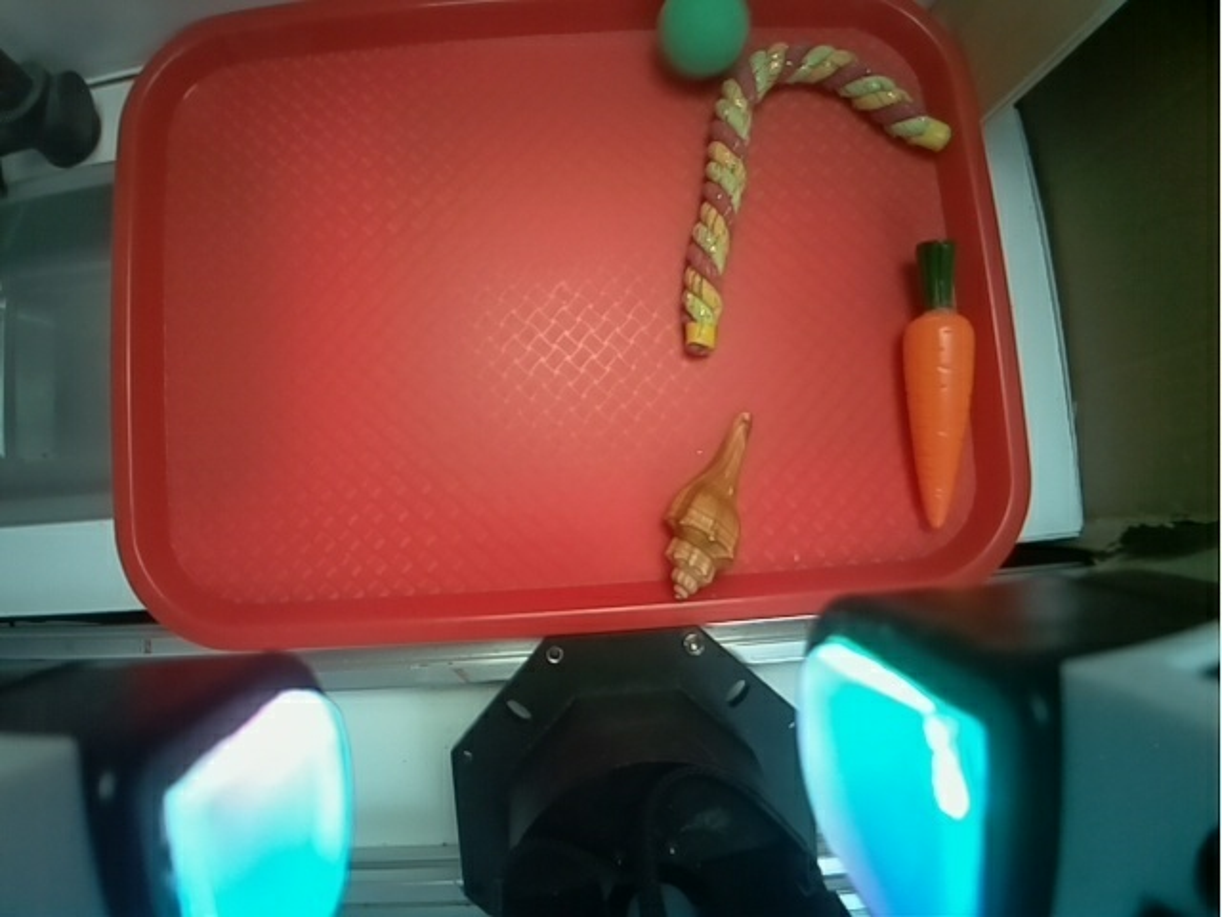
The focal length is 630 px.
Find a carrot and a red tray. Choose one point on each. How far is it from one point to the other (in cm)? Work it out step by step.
Carrot: pixel (936, 392), depth ≈ 27.7 cm
Red tray: pixel (384, 344), depth ≈ 29.7 cm
Gap in the image plane ≈ 25.4 cm
Depth gap = 29.7 - 27.7 = 2.0 cm
Straight-line distance = sqrt(gap in the image plane^2 + depth gap^2) = sqrt(25.4^2 + 2.0^2) = 25.5 cm
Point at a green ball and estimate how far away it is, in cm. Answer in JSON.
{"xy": [701, 31], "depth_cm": 27.3}
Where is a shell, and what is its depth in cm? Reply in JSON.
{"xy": [707, 512], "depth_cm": 26.4}
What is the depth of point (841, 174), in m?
0.302
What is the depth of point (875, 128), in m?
0.303
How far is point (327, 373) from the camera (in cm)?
29.7
